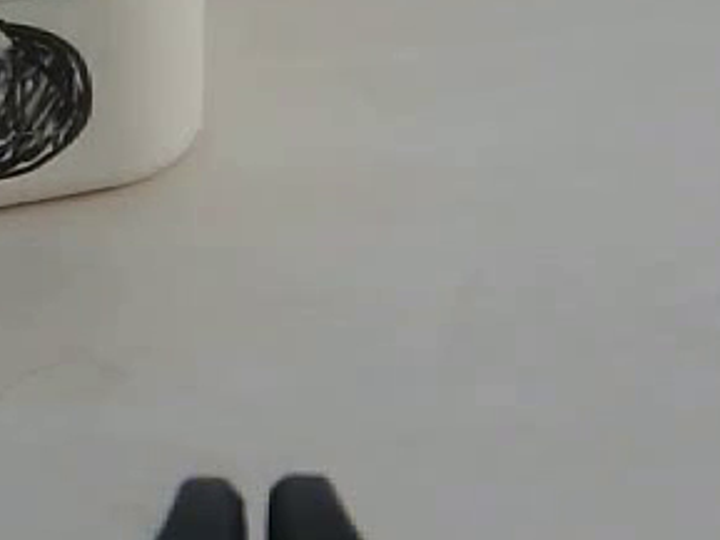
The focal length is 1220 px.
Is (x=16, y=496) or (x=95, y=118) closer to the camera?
(x=16, y=496)

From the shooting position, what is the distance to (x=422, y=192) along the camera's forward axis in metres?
0.482

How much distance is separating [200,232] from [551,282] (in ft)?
0.426

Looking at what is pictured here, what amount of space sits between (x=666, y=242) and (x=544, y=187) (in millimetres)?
53

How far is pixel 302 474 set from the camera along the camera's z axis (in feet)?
1.180

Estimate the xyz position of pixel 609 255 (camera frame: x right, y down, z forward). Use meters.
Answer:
(0.090, -0.006, 0.453)

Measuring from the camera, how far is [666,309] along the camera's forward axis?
429 millimetres

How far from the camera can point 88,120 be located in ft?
1.468

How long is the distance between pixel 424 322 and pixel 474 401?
0.132ft

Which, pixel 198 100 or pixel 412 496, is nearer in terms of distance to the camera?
pixel 412 496

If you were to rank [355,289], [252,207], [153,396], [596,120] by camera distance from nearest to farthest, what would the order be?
[153,396], [355,289], [252,207], [596,120]

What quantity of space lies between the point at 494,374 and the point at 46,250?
171 millimetres

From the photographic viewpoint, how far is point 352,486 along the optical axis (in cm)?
36.1

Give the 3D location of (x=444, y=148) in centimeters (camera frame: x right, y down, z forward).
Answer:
(3.5, -5.0, 50.8)

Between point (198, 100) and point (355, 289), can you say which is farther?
point (198, 100)

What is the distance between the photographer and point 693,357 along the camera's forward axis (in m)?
0.410

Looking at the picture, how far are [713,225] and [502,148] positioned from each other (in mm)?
90

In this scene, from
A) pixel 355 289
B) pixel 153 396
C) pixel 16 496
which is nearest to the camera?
pixel 16 496

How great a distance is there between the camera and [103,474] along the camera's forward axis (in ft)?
1.185

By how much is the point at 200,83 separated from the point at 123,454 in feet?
0.586

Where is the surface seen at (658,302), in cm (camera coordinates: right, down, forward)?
(10.2, 1.1, 43.1)

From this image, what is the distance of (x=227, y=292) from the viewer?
0.430 metres

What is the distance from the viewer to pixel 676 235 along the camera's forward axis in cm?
46.3
